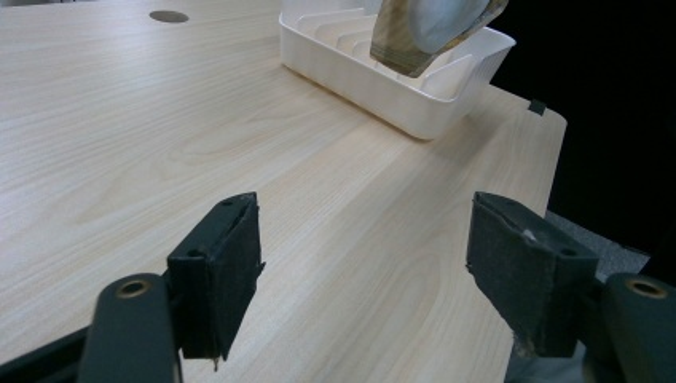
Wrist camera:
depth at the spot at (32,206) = 201 mm
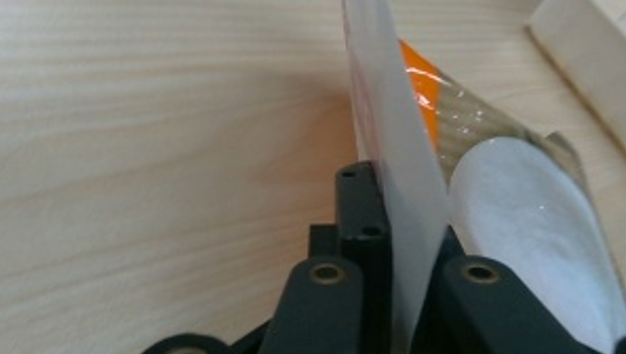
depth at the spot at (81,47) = 154 mm
